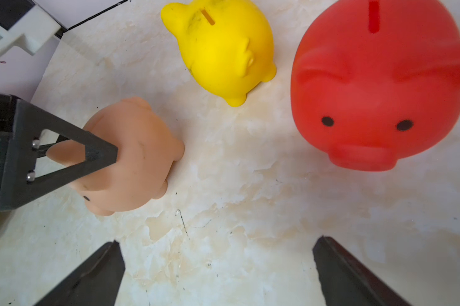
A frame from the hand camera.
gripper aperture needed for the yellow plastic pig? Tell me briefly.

Looks like 10.7cm.

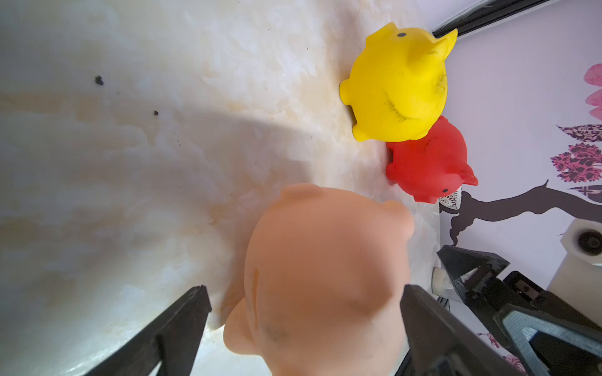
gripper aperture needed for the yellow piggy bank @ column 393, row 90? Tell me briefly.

Looks like 9.9cm.

